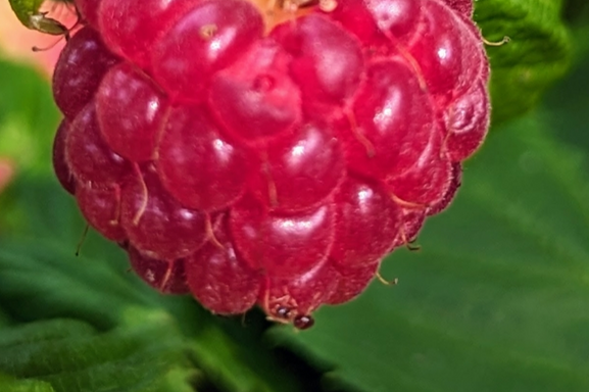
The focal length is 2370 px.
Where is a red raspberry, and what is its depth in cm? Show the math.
Location: (264, 120)
Edges: (58, 106), (483, 130)
Apparent span = √((483 − 58)² + (130 − 106)²) = 426 px
Actual span ≈ 2.0 cm
Depth = focal length × actual span ÷ apparent span = 2370 × 2.0 ÷ 426 = 11.1 cm
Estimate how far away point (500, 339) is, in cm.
16.0
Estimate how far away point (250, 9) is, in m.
0.112
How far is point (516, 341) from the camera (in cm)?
16.0
